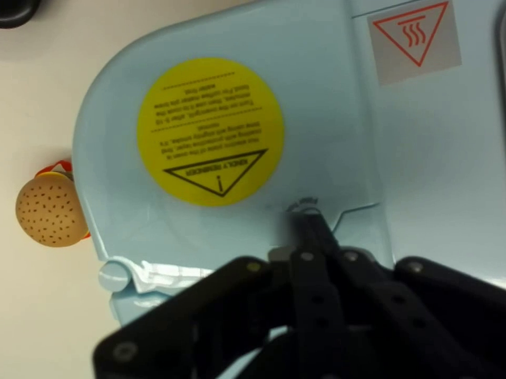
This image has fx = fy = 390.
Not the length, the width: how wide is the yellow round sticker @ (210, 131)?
For the yellow round sticker @ (210, 131), the width is 6.5 centimeters.
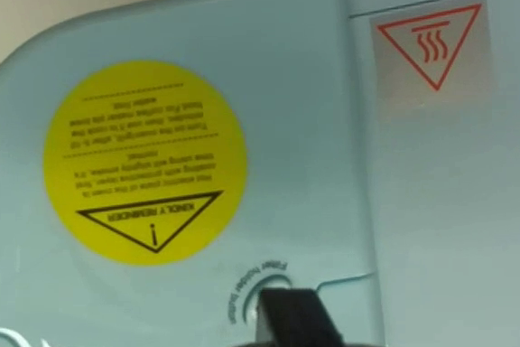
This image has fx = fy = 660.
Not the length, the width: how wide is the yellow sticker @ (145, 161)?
For the yellow sticker @ (145, 161), the width is 6.5 centimeters.
